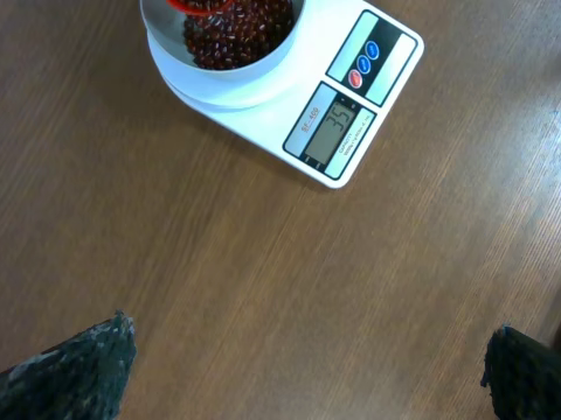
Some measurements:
estimated 3D distance, point <311, 134> to point <538, 258>: 22.0 cm
point <538, 258> depth from viewpoint: 30.2 cm
point <130, 385> z-depth: 34.7 cm
real distance point <130, 385> to point <191, 324>: 7.7 cm
